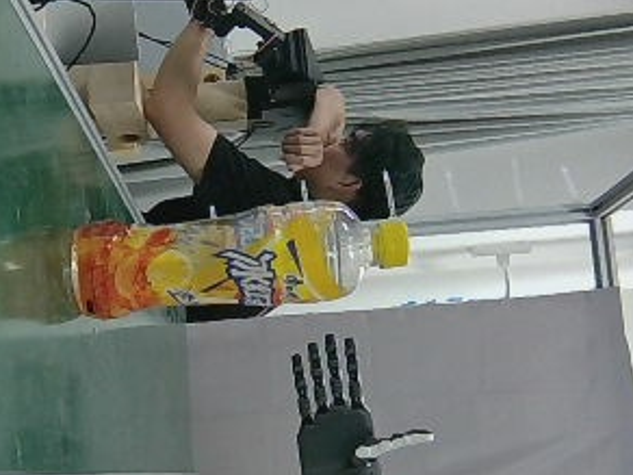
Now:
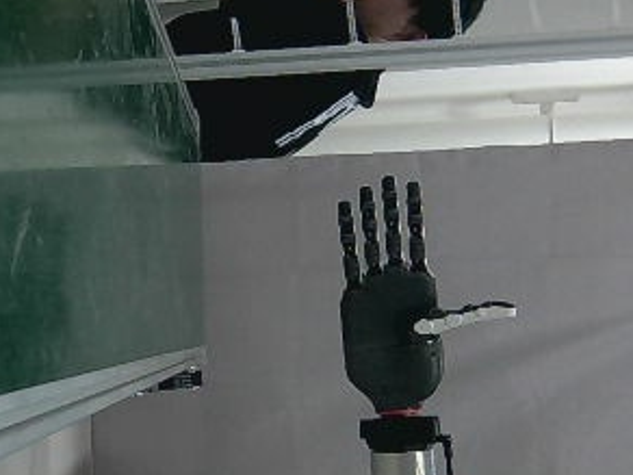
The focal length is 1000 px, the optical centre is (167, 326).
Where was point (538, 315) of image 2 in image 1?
[471, 441]
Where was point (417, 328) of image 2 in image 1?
[357, 453]
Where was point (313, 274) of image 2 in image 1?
[283, 412]
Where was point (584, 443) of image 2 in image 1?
out of view
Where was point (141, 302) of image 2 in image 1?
[140, 433]
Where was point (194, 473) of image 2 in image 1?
out of view
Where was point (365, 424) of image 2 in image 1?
out of view
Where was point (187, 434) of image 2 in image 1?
out of view
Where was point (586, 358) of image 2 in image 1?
out of view
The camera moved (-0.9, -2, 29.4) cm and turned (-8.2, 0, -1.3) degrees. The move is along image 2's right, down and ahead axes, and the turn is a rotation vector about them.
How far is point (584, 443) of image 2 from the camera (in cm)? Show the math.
In image 1: out of view, so can't triangulate
Depth by eye: about 142.3 cm
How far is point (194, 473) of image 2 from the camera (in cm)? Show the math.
In image 1: out of view, so can't triangulate
Depth by eye: about 147.4 cm
